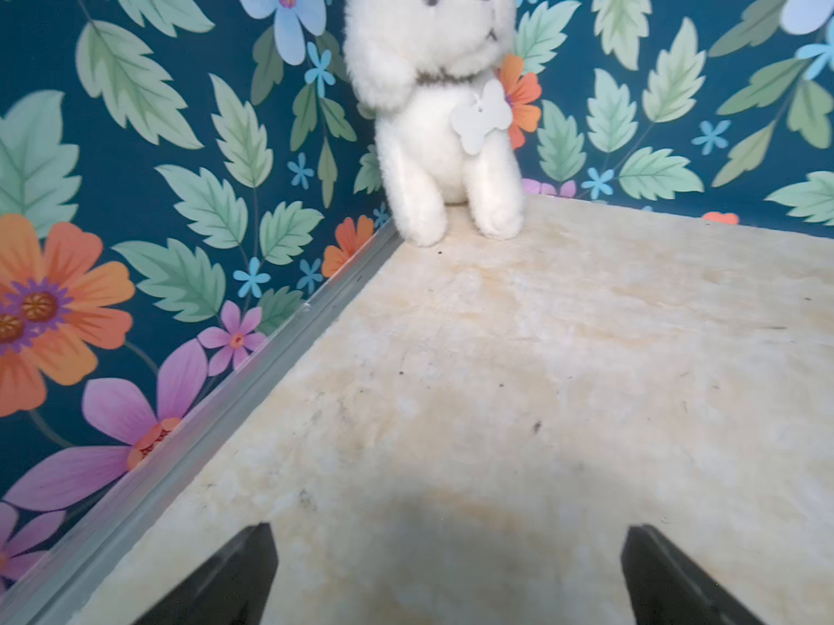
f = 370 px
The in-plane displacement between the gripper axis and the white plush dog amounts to 2.1 centimeters left and 13.9 centimeters up.
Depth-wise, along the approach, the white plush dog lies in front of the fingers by 26.4 centimeters.
